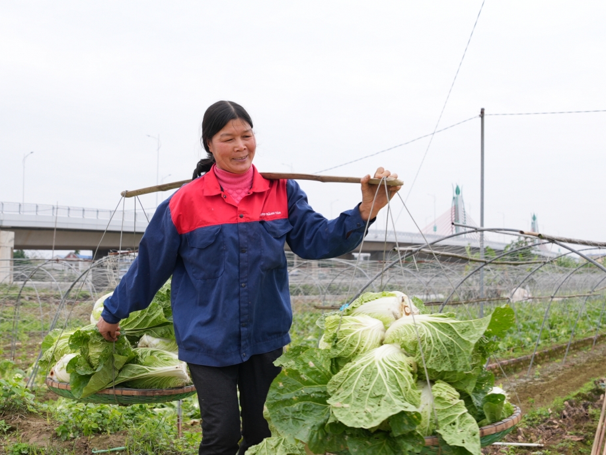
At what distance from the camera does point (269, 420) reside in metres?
2.30

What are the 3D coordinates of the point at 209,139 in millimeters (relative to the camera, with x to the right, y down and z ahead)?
(-464, -433, 2821)

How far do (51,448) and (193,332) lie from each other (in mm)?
1960

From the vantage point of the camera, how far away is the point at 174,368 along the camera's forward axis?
3.37m

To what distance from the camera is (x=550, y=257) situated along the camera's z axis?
578 centimetres

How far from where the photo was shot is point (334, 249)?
8.90 feet

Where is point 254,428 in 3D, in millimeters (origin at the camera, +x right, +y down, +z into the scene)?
(-237, 985, 2801)

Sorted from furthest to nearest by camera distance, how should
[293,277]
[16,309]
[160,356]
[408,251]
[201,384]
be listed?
1. [293,277]
2. [16,309]
3. [408,251]
4. [160,356]
5. [201,384]

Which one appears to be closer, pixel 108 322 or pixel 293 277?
pixel 108 322

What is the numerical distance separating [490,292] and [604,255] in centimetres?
849

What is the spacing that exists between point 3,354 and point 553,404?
8.20 m

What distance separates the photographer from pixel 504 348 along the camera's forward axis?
9968 mm

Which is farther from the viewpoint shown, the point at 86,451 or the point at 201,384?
the point at 86,451

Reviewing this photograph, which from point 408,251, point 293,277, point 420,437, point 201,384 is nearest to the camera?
point 420,437

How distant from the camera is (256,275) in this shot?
8.68 ft

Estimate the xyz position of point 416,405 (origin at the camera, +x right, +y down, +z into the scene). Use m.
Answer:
(0.42, 0.65, 2.10)

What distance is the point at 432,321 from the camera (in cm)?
232

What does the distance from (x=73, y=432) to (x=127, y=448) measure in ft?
2.24

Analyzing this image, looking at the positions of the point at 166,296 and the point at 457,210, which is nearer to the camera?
the point at 166,296

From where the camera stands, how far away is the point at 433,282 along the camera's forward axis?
1537 centimetres

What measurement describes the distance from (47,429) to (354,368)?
3046 millimetres

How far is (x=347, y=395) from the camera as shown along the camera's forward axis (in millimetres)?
2081

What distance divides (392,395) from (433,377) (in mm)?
305
